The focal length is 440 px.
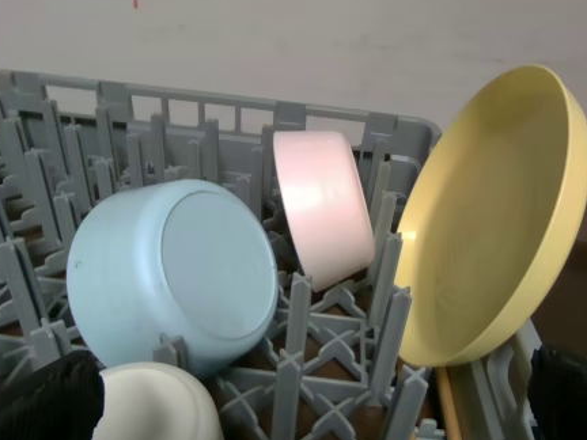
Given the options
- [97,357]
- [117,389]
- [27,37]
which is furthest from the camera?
[27,37]

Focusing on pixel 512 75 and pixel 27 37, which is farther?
pixel 27 37

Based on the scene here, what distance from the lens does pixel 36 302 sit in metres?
0.270

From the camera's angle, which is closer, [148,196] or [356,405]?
[148,196]

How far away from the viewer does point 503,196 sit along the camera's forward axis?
10.11 inches

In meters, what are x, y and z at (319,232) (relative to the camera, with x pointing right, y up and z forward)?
(0.017, -0.008, 0.274)

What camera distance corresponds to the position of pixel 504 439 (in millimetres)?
200

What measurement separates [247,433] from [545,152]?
0.216 metres

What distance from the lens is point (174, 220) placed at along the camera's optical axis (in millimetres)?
222

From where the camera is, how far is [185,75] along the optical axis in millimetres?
558

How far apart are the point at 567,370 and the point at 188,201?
0.191m

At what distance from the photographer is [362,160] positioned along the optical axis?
18.48 inches

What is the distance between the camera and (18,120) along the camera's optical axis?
44.1cm

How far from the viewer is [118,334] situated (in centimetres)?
20.7

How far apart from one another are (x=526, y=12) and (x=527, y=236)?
42.6 centimetres

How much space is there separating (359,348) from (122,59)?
1.506ft

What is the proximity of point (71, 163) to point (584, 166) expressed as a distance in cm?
41.0

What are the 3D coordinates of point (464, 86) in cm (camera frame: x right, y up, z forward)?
(22.0, 17.3, 55.9)

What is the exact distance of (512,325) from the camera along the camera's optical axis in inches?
7.47

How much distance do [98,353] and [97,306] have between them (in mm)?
25

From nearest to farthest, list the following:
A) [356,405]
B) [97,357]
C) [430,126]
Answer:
[97,357] → [356,405] → [430,126]

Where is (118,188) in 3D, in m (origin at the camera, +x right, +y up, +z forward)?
(-0.171, 0.031, 0.438)
